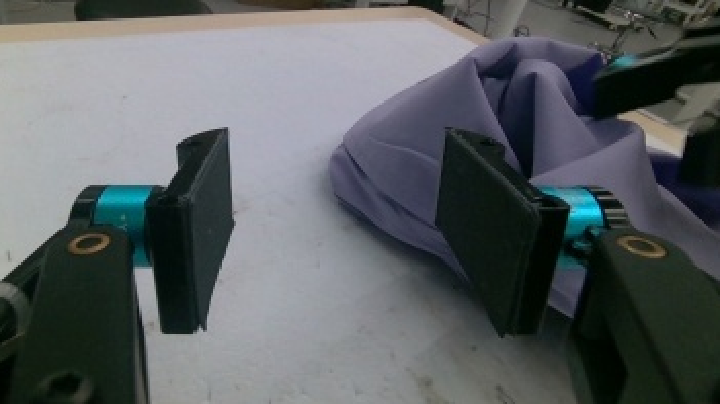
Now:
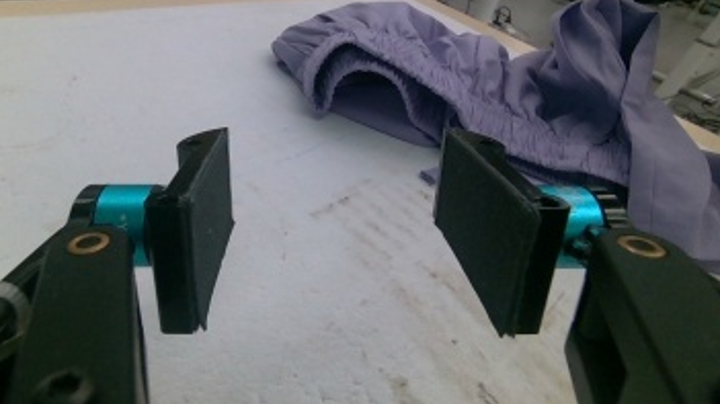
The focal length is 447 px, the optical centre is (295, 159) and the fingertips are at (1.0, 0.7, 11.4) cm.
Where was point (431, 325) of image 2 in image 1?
[453, 331]
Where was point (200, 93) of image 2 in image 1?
[238, 113]
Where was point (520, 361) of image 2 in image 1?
[535, 367]
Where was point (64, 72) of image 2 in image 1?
[115, 91]
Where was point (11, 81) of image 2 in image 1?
[69, 99]
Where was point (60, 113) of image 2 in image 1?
[114, 130]
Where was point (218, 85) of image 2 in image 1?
[254, 105]
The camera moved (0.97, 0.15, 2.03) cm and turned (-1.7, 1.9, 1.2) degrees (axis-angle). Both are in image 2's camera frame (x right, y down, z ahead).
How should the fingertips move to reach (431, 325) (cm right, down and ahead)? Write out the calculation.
In image 1: (453, 331)
Lens distortion: small
With the camera's turn undone = (453, 331) rotated by (1.7, -1.9, -1.2) degrees = (438, 311)
Disparity in y = 311 - 325 = -14 px
Pixels from centre = 311 - 159 = 152 px
Depth = (focal length * move down - pixels from centre * move ahead) / disparity = (447 * 0.15 - 152 * 2.03) / (-14) = (67.05 - 308.56) / (-14) = -241.51 / (-14) = 17.3 cm
Right of the camera = (x - centre x) * depth / focal length = (431 - 295) * 17.3 / 447 = 5.3 cm
Down from the camera = (y - centre y) * depth / focal length = (325 - 159) * 17.3 / 447 = 6.4 cm
From the fingertips = (right, down, depth) - fingertips = (5.3, 6.4, 17.3) - (1.0, 0.7, 11.4) = (4.3, 5.7, 5.9) cm
Would closing now pinch that exact spot? no
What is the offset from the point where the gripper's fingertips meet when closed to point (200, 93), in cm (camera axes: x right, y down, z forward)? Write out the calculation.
In image 1: (238, 113)
Lens distortion: small
With the camera's turn undone = (238, 113) rotated by (1.7, -1.9, -1.2) degrees = (222, 101)
Disparity in x = 222 - 200 = 22 px
Pixels from centre = 222 - 295 = -73 px
Depth = (focal length * move right - pixels from centre * move ahead) / disparity = (447 * 0.97 - (-73) * 2.03) / 22 = (433.59 - (-148.19)) / 22 = 581.78 / 22 = 26.4 cm
Right of the camera = (x - centre x) * depth / focal length = (200 - 295) * 26.4 / 447 = -5.6 cm
Down from the camera = (y - centre y) * depth / focal length = (93 - 159) * 26.4 / 447 = -3.9 cm
From the fingertips = (right, down, depth) - fingertips = (-5.6, -3.9, 26.4) - (1.0, 0.7, 11.4) = (-6.6, -4.6, 15.0) cm
Would closing now pinch that exact spot? no
